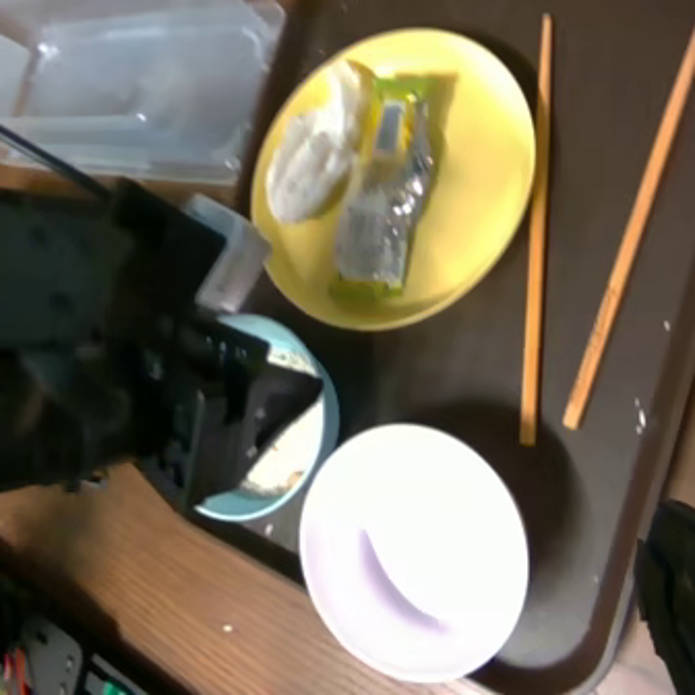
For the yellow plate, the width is 18.6 cm.
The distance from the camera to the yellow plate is 37.7 cm.
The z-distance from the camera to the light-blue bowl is 40.5 cm.
